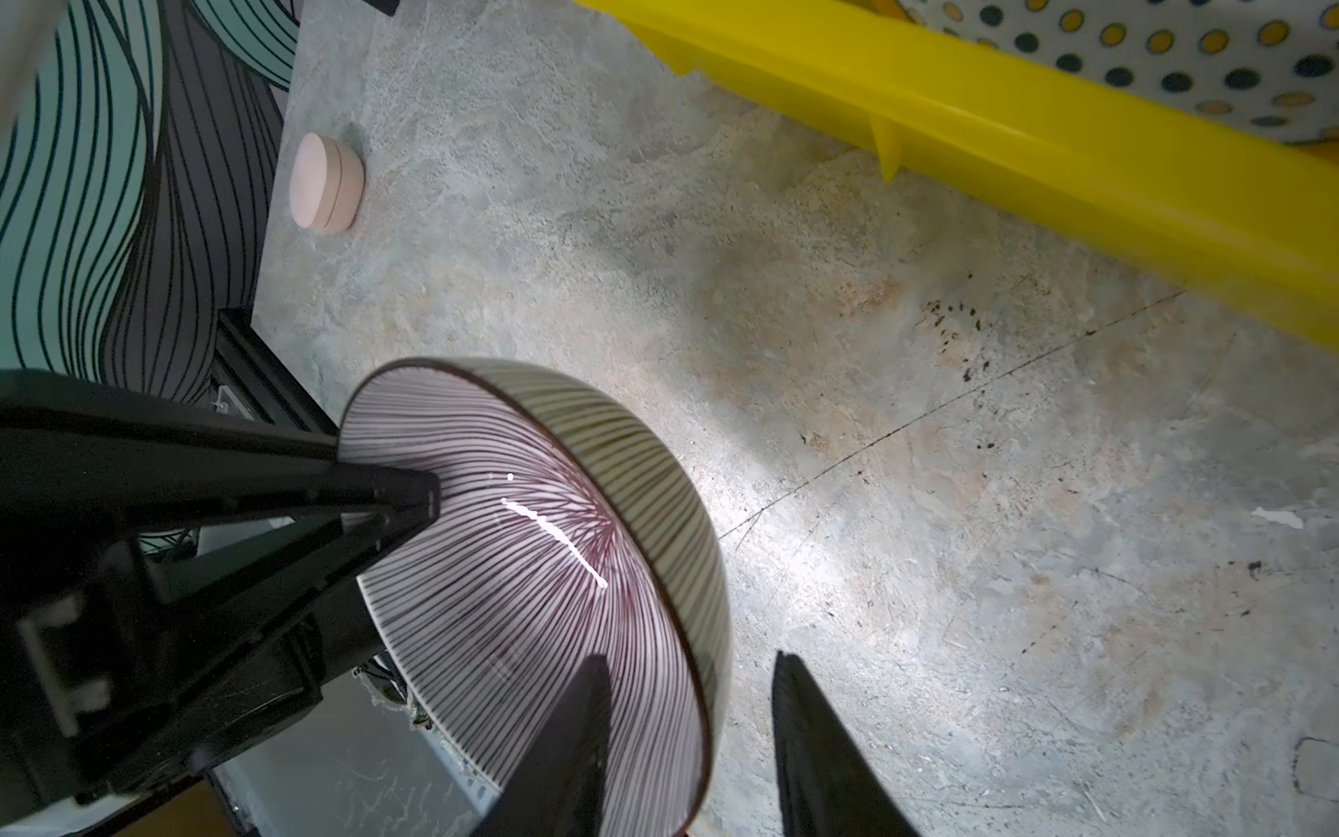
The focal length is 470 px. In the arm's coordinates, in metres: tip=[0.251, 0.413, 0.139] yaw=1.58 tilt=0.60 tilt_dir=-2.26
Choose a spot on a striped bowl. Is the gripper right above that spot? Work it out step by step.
Striped bowl: at (522, 579)
Going straight down, the gripper lands at: (819, 505)
Gap right in the picture ≈ -0.074 m
Gap up in the picture ≈ -0.006 m
Picture right, in the arm's axes = (cos(yaw), sin(yaw)) = (cos(1.58), sin(1.58)) = (-0.009, 1.000)
Picture up, in the arm's axes = (-sin(yaw), cos(yaw)) = (-1.000, -0.009)
Move = gap right · picture right + gap up · picture up = -0.074 · (-0.009, 1.000) + (-0.006) · (-1.000, -0.009) = (0.007, -0.074) m
New position = tip + move = (0.251, 0.413) + (0.007, -0.074) = (0.258, 0.339) m
Distance to move = √(0.007² + (-0.074)²) = 0.074 m
Lined up (within 0.02 m)? 0.074 ≥ 0.02, so no
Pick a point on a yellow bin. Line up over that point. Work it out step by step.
Yellow bin: at (1087, 168)
Going straight down, the gripper lands at: (819, 505)
Gap right in the picture ≈ 0.065 m
Gap up in the picture ≈ 0.091 m
Picture right, in the arm's axes = (cos(yaw), sin(yaw)) = (cos(1.58), sin(1.58)) = (-0.009, 1.000)
Picture up, in the arm's axes = (-sin(yaw), cos(yaw)) = (-1.000, -0.009)
Move = gap right · picture right + gap up · picture up = 0.065 · (-0.009, 1.000) + 0.091 · (-1.000, -0.009) = (-0.092, 0.064) m
New position = tip + move = (0.251, 0.413) + (-0.092, 0.064) = (0.159, 0.477) m
Distance to move = √((-0.092)² + 0.064²) = 0.112 m
Lined up already (within 0.02 m)? 0.112 ≥ 0.02, so no
